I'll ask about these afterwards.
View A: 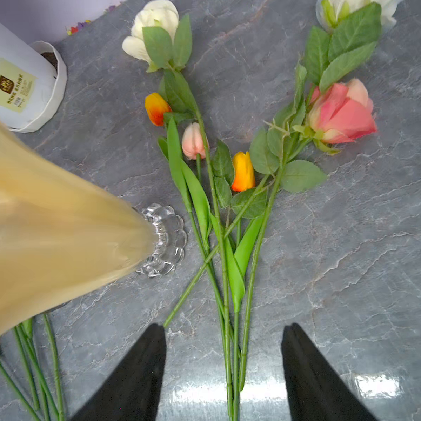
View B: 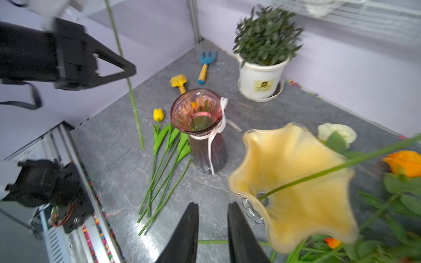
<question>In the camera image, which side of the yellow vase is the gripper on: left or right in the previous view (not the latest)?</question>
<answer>right</answer>
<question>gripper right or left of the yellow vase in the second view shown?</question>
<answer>left</answer>
